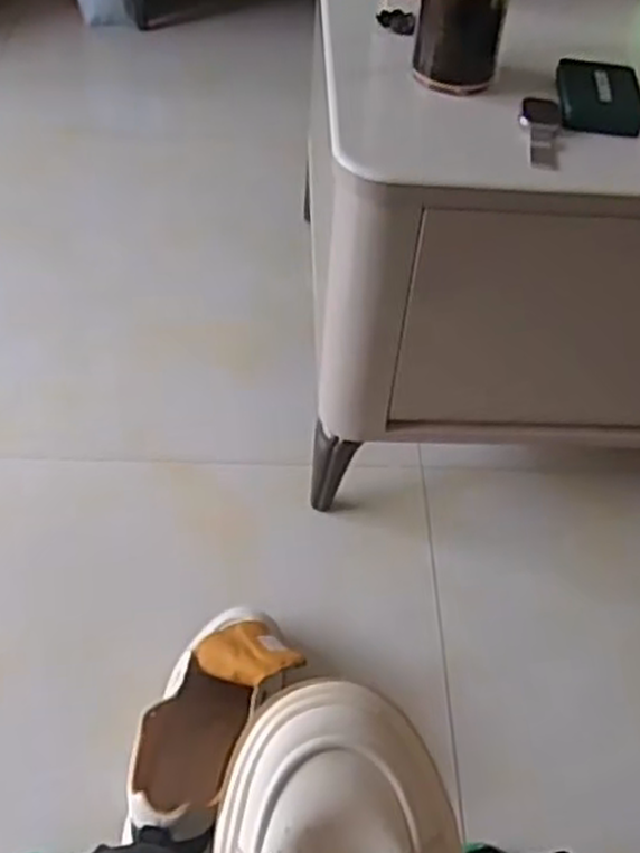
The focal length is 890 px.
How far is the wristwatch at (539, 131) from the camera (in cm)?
80.6
